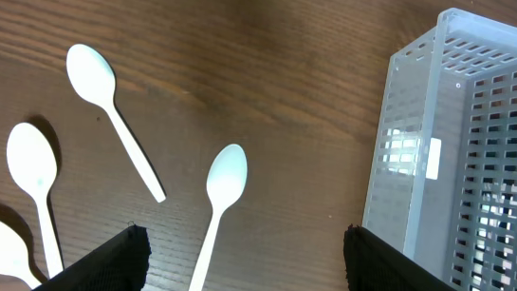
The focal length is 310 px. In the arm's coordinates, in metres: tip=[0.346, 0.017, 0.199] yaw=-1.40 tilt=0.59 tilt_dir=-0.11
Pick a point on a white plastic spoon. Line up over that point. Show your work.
White plastic spoon: pixel (227, 176)
Spot straight below the gripper: (203, 190)
Error right in the picture ~ 0.023 m
Error up in the picture ~ 0.013 m
Picture right, in the arm's axes = (cos(yaw), sin(yaw)) = (cos(-1.40), sin(-1.40)) = (0.170, -0.985)
Picture up, in the arm's axes = (-sin(yaw), cos(yaw)) = (0.985, 0.170)
Move = error right * picture right + error up * picture up = 0.023 * (0.170, -0.985) + 0.013 * (0.985, 0.170) = (0.017, -0.020) m
New position = tip + move = (0.346, 0.017) + (0.017, -0.020) = (0.363, -0.003) m
Length of the move = sqrt(0.017**2 + (-0.020)**2) = 0.026 m
Lined up to begin with (within 0.02 m)? 0.026 >= 0.02, so no
